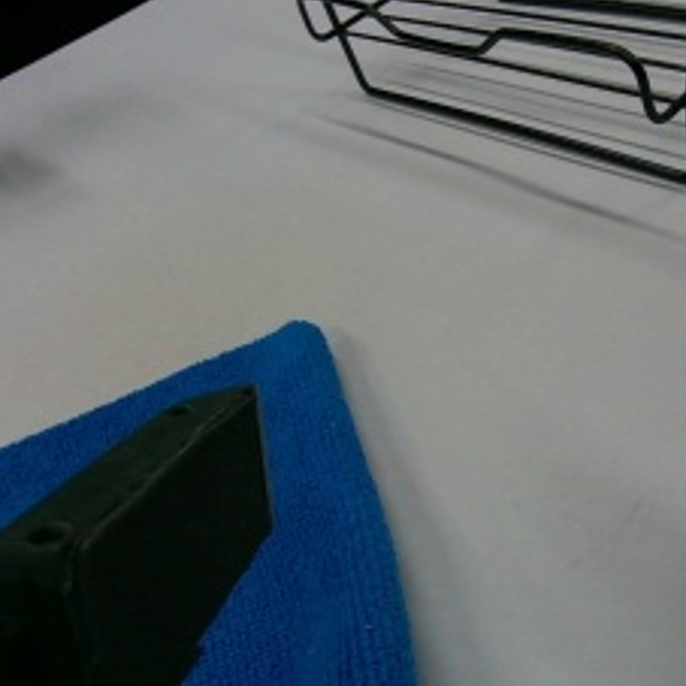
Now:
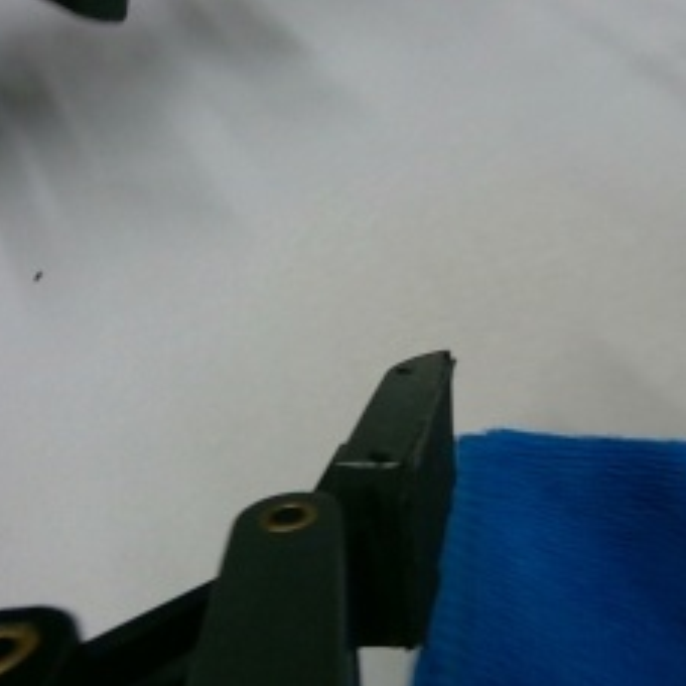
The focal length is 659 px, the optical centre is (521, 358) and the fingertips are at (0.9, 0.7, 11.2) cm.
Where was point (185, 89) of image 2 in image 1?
out of view
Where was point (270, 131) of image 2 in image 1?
[28, 220]
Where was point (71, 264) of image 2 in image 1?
out of view
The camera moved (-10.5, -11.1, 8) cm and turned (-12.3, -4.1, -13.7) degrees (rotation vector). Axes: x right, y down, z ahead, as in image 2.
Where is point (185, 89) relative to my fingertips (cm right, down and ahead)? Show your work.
Match in image 1: out of view, so can't triangulate
Depth by eye ≈ 26.1 cm
Right of the camera ≈ -13.4 cm
Down from the camera ≈ -10.8 cm
Offset = (right, down, depth) − fingertips = (-13.4, -10.8, 26.1) − (0.9, 0.7, 11.2) = (-14.3, -11.5, 14.9) cm
Is that point where the fingertips would close? no
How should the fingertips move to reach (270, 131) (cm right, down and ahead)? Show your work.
Match in image 1: (28, 220)
Lens distortion: small
Corrected for the turn = (28, 220) rotated by (12.3, 4.1, 13.7) degrees = (123, -41)
Shift in y = -41 − 131 = -172 px
Pixels from centre = -41 − 358 = -399 px
Depth = (focal length × move down − pixels from centre × move ahead) / shift = (659 × (-11.1) − (-399) × 8) / (-172) = (-7314.9 − (-3192)) / (-172) = -4122.9 / (-172) = 24.0 cm
Right of the camera = (x − centre x) × depth / focal length = (270 − 521) × 24.0 / 659 = -9.1 cm
Down from the camera = (y − centre y) × depth / focal length = (131 − 358) × 24.0 / 659 = -8.3 cm
Offset = (right, down, depth) − fingertips = (-9.1, -8.3, 24.0) − (0.9, 0.7, 11.2) = (-10.0, -9.0, 12.8) cm
Is that point where the fingertips would close? no
